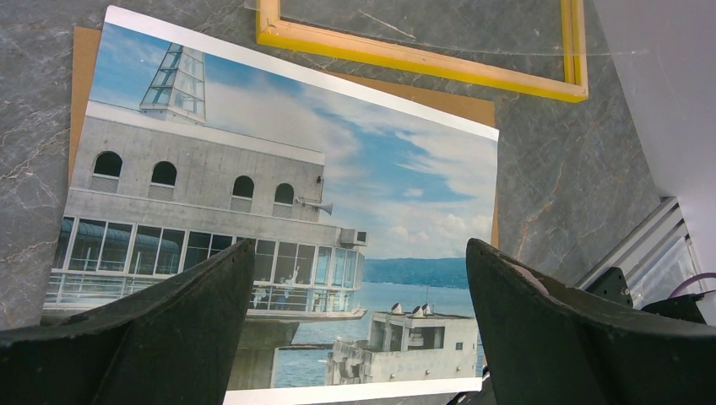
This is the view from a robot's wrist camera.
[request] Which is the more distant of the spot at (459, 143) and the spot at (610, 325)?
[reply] spot at (459, 143)
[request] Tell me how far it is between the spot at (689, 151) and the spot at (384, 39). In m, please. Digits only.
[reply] 0.523
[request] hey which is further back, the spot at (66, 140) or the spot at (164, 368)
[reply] spot at (66, 140)
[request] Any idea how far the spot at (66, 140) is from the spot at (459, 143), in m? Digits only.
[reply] 0.354
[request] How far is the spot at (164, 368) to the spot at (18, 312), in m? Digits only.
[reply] 0.247
